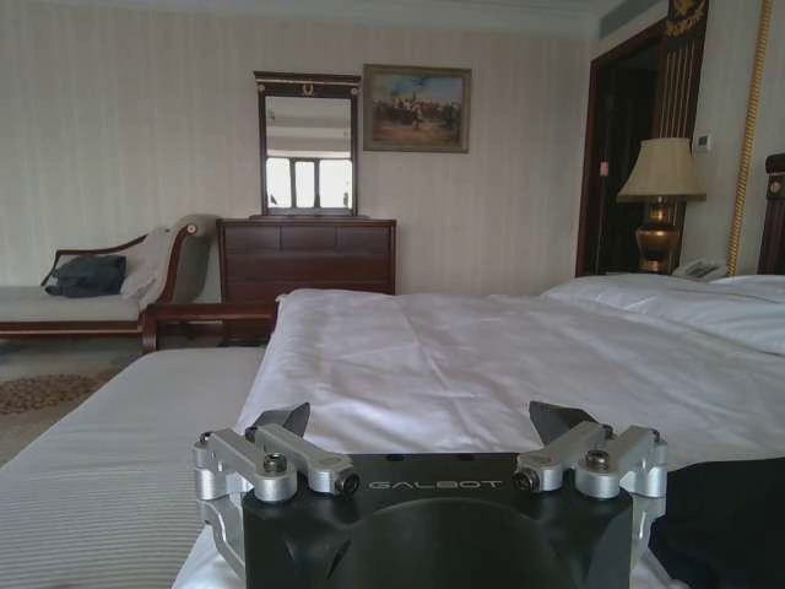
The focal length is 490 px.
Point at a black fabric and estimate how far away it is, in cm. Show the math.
Pixel: (82, 276)
Endpoints: (52, 276), (124, 276)
Span in pixels = 124 - 52 = 72 px
Actual span ≈ 41.5 cm
Depth = focal length * actual span / span in pixels = 490 * 41.5 / 72 = 282.4 cm
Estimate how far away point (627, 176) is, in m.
3.644
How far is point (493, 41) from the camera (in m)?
3.551
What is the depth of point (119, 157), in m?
3.316
